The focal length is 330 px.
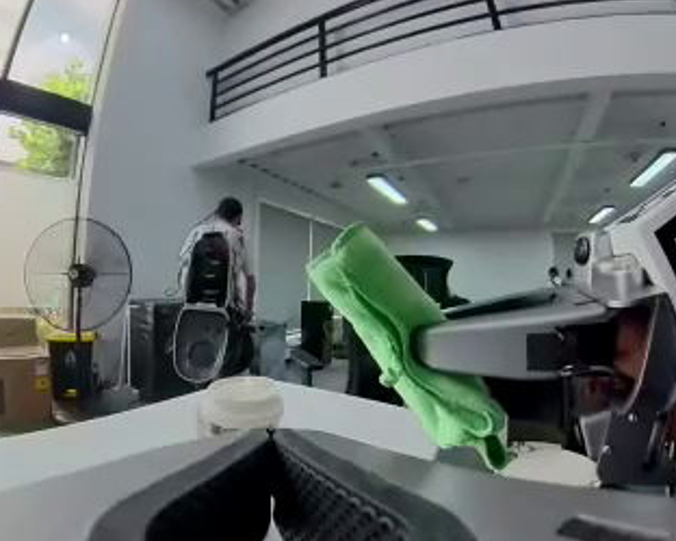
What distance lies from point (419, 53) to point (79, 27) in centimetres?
342.2

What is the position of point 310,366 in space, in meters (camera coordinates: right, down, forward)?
(-0.104, 0.399, 1.320)

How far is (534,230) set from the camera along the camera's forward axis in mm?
5849

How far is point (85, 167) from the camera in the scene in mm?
2446

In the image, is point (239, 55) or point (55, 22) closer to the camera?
point (55, 22)

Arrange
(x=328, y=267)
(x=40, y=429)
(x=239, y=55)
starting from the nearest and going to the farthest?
(x=328, y=267)
(x=40, y=429)
(x=239, y=55)

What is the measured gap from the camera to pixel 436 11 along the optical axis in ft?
7.921

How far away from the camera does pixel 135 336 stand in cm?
232.3

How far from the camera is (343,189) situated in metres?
5.307

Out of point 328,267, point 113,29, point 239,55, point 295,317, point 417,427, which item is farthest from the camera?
point 295,317

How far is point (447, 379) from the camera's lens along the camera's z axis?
0.186m

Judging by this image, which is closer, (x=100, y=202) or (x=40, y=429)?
(x=40, y=429)

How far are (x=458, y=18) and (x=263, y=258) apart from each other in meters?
3.703

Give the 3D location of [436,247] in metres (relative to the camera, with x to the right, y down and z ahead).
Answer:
(1.968, -0.447, 6.556)

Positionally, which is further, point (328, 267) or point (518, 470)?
point (518, 470)

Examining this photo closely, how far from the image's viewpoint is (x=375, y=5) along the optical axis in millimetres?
2679

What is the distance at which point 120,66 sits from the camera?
100.55 inches

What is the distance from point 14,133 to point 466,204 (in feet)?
21.176

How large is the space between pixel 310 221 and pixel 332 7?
137.68 inches

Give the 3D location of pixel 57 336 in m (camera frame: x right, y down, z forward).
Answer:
(-2.184, 0.544, 1.958)

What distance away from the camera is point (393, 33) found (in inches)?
103.49

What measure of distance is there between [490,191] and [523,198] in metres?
0.650

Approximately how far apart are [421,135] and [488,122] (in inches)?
27.69
